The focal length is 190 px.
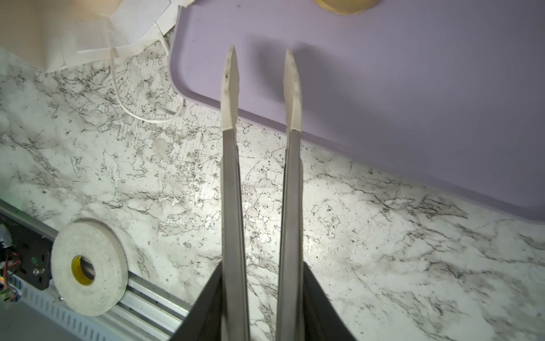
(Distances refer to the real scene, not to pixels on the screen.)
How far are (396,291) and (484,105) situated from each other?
0.579 feet

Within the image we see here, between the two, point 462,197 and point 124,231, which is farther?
point 124,231

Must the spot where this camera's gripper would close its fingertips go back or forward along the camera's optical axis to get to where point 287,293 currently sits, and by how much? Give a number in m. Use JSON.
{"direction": "back", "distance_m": 0.024}

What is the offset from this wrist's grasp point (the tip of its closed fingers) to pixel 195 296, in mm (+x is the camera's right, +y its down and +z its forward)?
(-86, 105, 145)

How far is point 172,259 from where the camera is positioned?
242mm

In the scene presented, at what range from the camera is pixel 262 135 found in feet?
0.671

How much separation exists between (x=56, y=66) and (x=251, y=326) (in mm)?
362

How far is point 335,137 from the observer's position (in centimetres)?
18.8

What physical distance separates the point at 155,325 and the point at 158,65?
1.032 feet

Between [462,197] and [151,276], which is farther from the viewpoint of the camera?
[151,276]

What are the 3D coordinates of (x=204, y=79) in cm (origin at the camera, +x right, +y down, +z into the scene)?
(-6.6, -8.7, 20.9)

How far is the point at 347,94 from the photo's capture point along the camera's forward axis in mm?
181

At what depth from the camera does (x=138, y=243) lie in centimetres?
25.1

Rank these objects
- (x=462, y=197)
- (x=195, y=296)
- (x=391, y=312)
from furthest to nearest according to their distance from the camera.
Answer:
1. (x=195, y=296)
2. (x=391, y=312)
3. (x=462, y=197)

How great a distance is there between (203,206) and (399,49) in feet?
0.807

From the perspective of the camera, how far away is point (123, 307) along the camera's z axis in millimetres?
270

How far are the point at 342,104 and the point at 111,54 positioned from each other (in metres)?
0.262

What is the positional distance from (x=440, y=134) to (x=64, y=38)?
41.6 cm

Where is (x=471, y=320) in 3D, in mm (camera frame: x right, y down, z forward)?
(194, 137, 179)

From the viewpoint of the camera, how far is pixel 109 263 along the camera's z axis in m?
0.250

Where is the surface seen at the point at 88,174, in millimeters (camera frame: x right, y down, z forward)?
(-239, 13, 259)

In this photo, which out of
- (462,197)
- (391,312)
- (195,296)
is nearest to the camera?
(462,197)

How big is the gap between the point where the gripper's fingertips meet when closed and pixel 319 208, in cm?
11.9

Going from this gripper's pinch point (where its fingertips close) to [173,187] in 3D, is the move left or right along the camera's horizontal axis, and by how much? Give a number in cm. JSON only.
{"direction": "left", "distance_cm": 10.9}

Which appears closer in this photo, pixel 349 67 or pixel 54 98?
pixel 349 67

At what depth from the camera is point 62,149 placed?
10.41 inches

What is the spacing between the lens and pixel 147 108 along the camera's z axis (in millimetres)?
231
